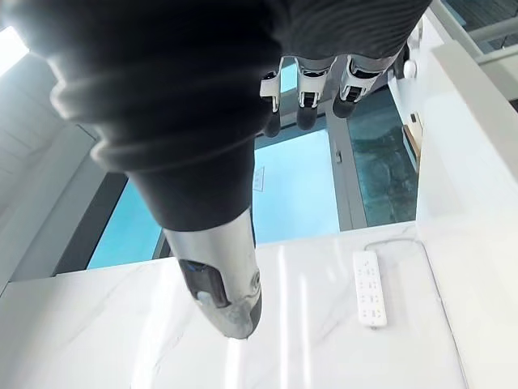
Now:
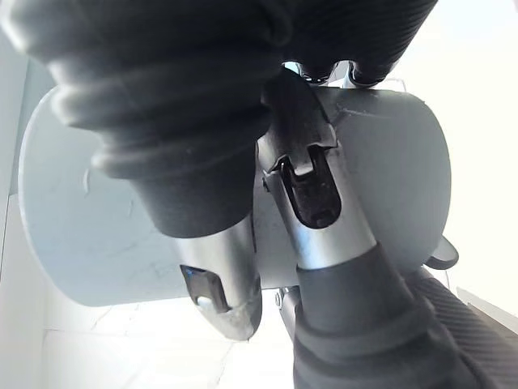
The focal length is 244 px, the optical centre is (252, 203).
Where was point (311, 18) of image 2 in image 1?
on the gripper
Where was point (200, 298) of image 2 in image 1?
on the gripper
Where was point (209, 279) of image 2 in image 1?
moved
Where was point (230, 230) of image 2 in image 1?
moved
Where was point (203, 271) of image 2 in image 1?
moved
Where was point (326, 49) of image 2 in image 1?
on the gripper
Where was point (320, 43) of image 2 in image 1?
on the gripper
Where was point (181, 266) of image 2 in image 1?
on the gripper
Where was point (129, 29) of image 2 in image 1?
on the gripper
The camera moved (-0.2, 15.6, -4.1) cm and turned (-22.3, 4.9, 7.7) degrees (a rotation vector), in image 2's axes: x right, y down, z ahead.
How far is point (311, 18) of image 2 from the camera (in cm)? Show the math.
Match in image 1: it moves with the camera, so can't triangulate
Estimated depth: about 6.0 cm
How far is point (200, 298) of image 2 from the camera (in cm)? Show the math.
Match in image 1: it moves with the camera, so can't triangulate
Estimated depth: about 6.5 cm
